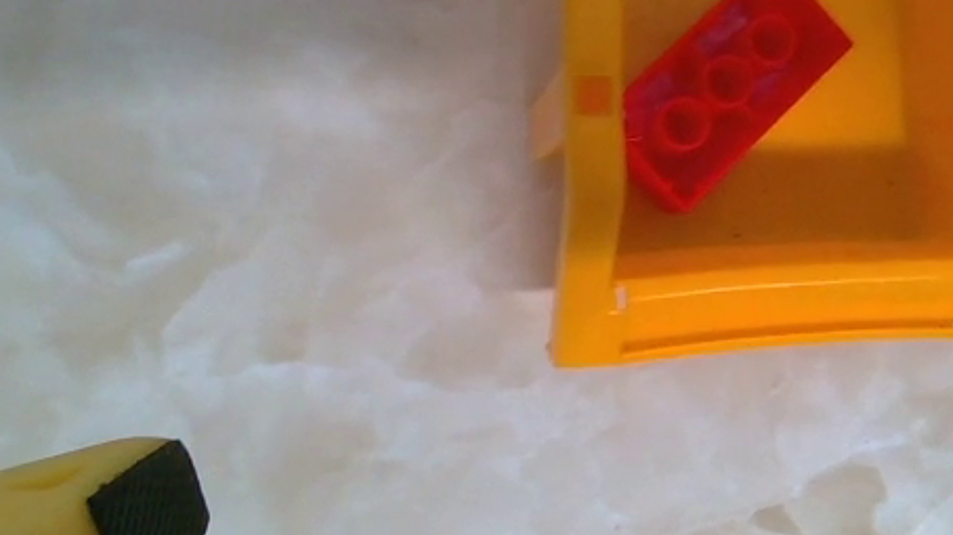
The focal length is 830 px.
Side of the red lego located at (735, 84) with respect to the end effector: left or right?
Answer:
right
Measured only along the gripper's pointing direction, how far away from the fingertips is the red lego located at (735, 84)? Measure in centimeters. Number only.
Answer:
13.2
